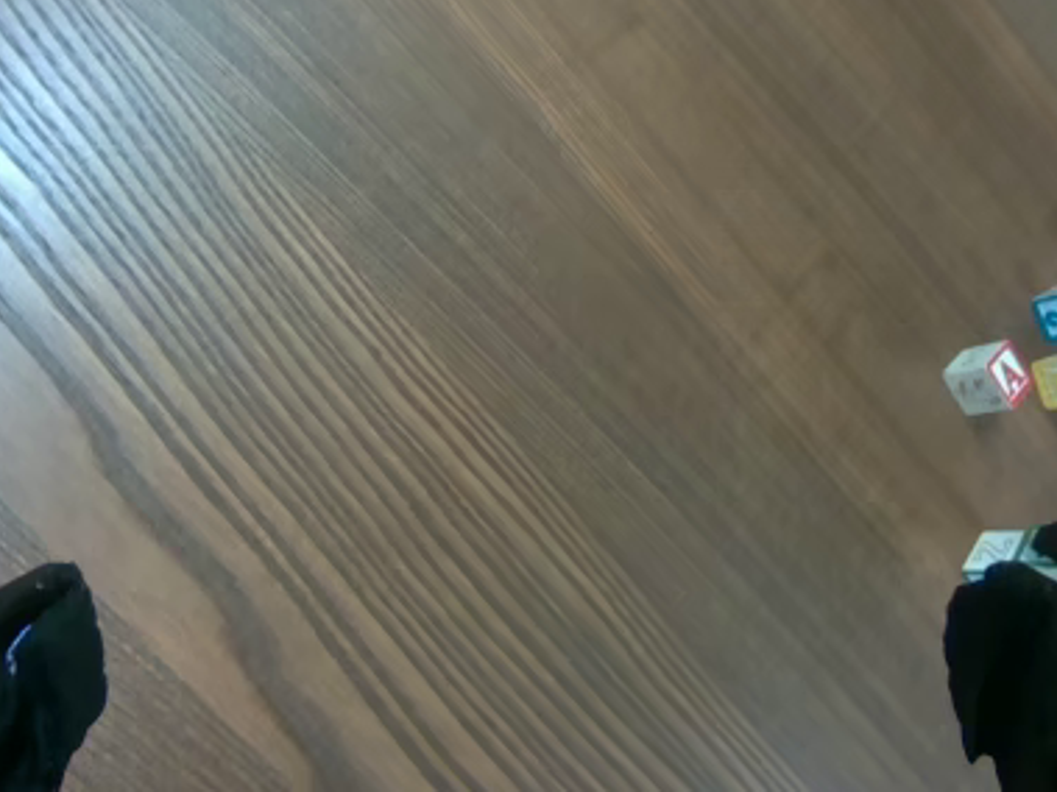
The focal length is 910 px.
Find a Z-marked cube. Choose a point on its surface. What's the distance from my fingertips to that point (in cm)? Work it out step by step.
Where the fingertips would meet: pixel (534, 612), depth ≈ 9.5 cm
Z-marked cube: pixel (988, 372), depth ≈ 50.2 cm
Forward = object depth − fingertip depth = 50.2 − 9.5 = 40.7 cm
Right of the fingertips ≈ 24.9 cm
Down from the fingertips ≈ 1.1 cm
Distance = √(forward² + right² + down²) = √(40.7² + 24.9² + 1.1²) = 47.7 cm
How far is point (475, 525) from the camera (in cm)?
37.0
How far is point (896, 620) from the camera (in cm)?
45.9
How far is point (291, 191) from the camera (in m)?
0.370
